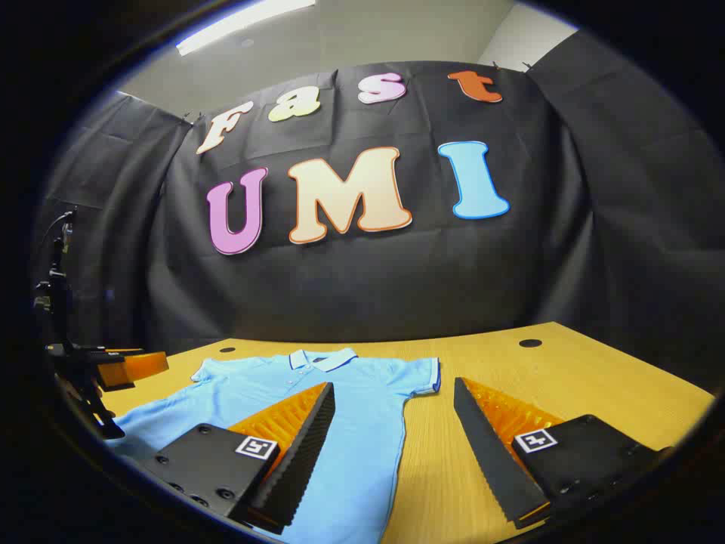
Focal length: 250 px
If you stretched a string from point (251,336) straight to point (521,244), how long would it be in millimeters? 899mm
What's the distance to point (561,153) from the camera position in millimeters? 498mm
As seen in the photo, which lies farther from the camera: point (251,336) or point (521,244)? point (251,336)
